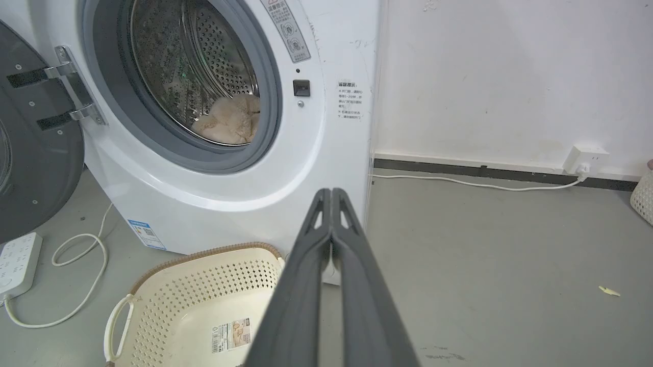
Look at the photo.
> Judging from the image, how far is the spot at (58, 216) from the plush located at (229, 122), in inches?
33.4 inches.
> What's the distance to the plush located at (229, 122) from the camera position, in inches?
23.0 inches.
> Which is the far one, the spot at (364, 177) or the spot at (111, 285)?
The spot at (111, 285).
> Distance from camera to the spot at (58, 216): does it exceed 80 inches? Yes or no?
No.
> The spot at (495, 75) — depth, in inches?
28.1 inches.
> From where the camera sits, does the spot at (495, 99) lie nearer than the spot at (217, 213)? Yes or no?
No.
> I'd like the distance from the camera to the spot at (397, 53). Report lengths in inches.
29.2 inches.
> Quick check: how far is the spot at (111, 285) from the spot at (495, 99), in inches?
48.0 inches.
